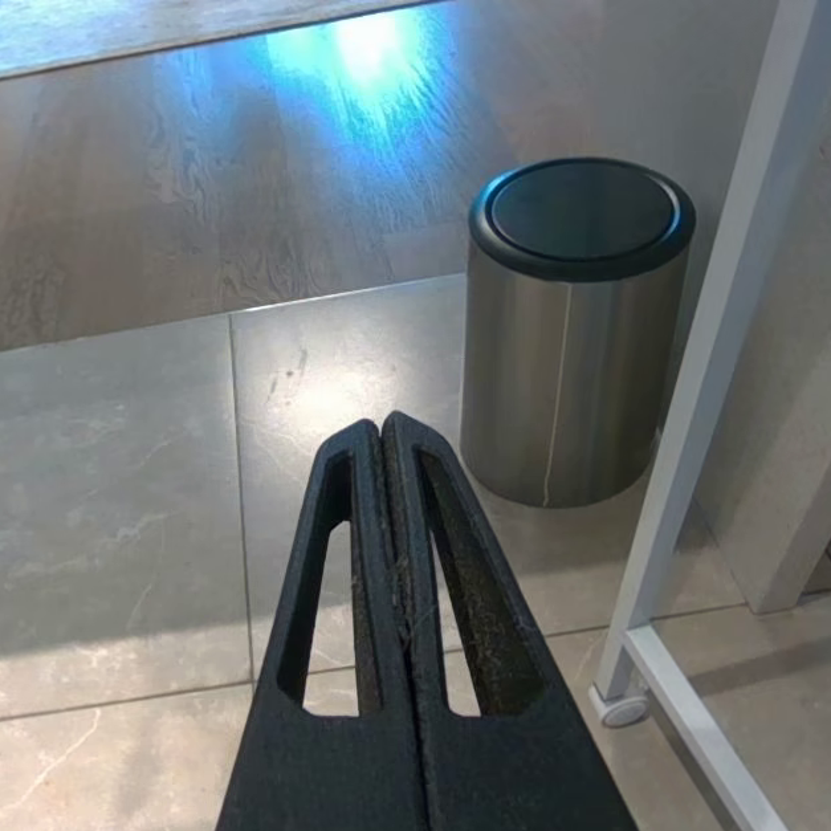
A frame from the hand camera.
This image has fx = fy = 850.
The true width of the trash bin @ [578, 220] is 19 cm.
The camera is separated from the trash bin @ [578, 220] by 78 cm.
Taking its longest dimension, the trash bin @ [578, 220] measures about 35 cm.
